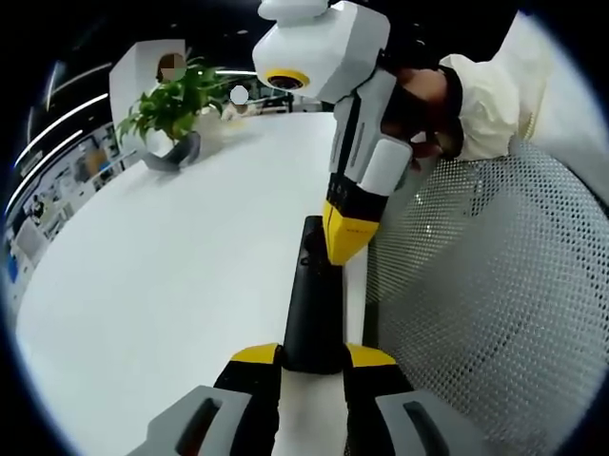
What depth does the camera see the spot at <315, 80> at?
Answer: 94 millimeters.
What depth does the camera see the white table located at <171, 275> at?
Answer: 167 millimeters.
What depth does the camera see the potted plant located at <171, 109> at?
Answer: 344 millimeters.
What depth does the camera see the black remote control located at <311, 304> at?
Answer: 136 millimeters.
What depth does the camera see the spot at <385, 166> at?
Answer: 90 millimeters.
